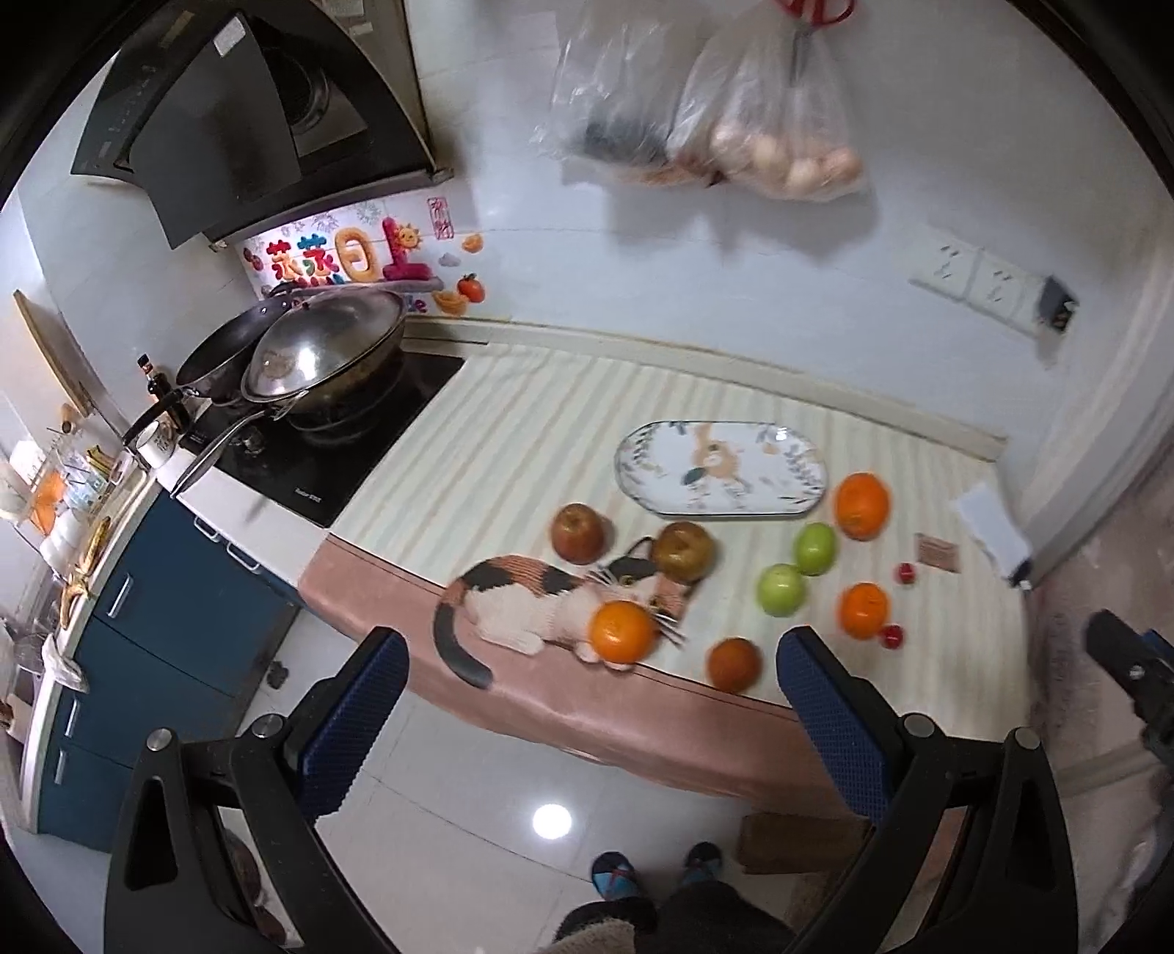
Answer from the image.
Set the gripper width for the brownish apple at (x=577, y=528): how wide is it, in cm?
about 6.2 centimetres
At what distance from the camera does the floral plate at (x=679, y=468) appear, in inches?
about 23.1 inches
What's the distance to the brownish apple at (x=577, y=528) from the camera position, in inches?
about 18.9 inches
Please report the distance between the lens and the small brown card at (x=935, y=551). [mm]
about 477 millimetres
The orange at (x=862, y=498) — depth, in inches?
about 18.4 inches
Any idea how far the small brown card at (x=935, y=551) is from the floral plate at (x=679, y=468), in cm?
about 38.5 centimetres
